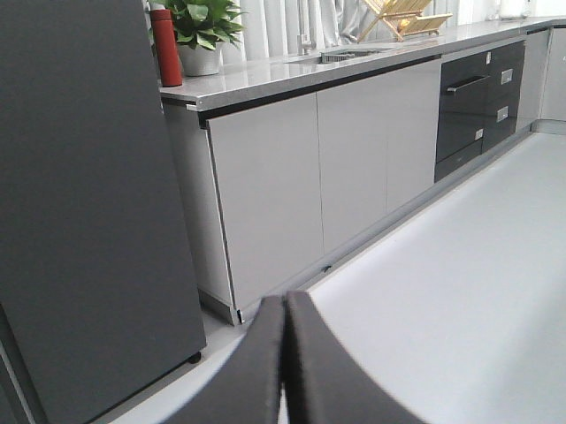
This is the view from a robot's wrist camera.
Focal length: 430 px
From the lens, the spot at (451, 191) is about 2.193 meters away.
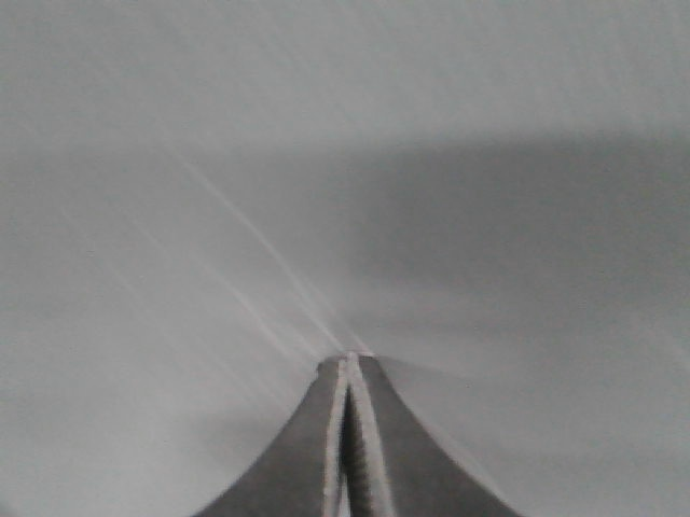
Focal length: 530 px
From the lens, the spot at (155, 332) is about 0.122 meters away.
